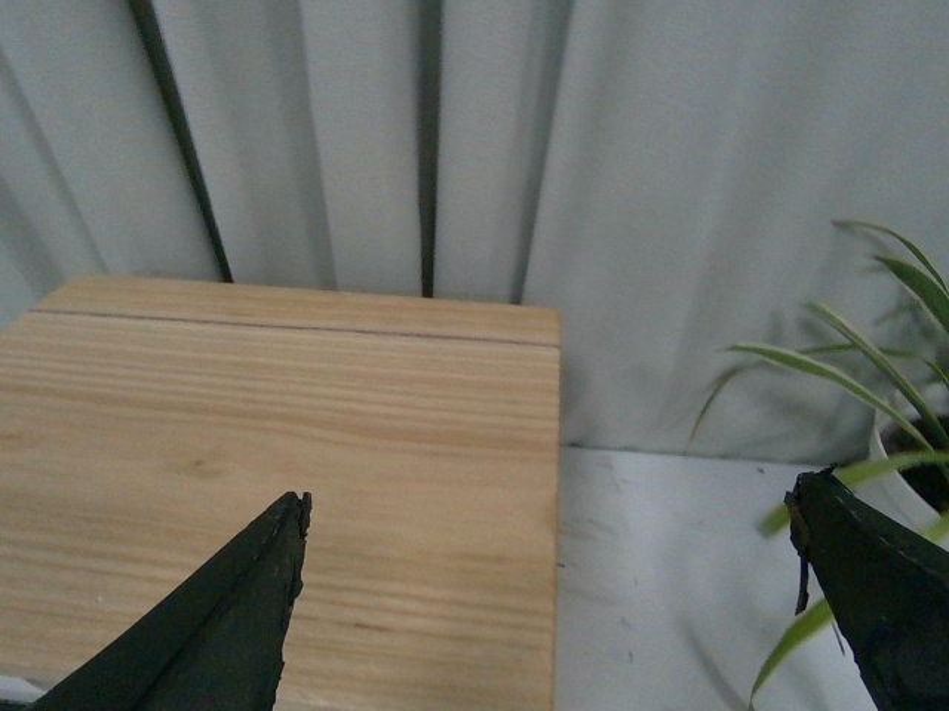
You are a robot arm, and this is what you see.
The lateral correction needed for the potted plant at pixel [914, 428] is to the right.
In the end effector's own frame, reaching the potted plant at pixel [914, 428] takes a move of 0.291 m to the right, 0.169 m down and 0.248 m forward.
